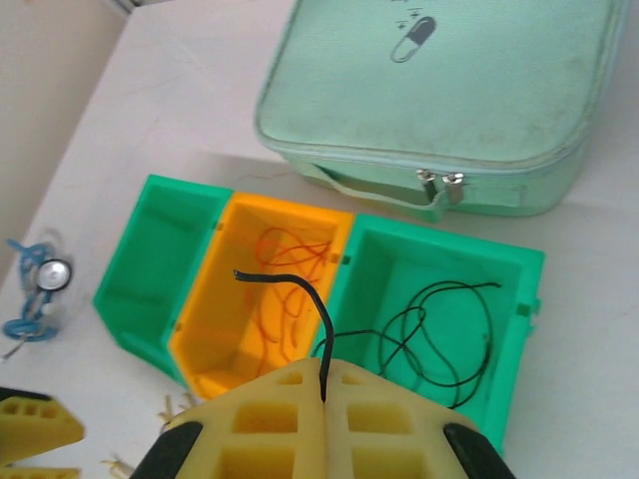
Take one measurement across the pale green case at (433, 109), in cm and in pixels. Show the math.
Physical span ≈ 24.6 cm
Edges: (257, 109), (597, 109)
Span in pixels = 597 − 257 = 340 px
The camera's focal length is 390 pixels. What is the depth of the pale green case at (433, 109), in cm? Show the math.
Distance from the camera = focal length × physical span ÷ span in pixels = 390 × 24.6 ÷ 340 = 28.2 cm
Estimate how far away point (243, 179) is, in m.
0.45
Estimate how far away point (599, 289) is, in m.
0.27
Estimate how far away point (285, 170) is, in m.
0.42
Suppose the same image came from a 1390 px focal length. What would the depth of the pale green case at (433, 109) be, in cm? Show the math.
Distance from the camera = focal length × physical span ÷ span in pixels = 1390 × 24.6 ÷ 340 = 100.6 cm
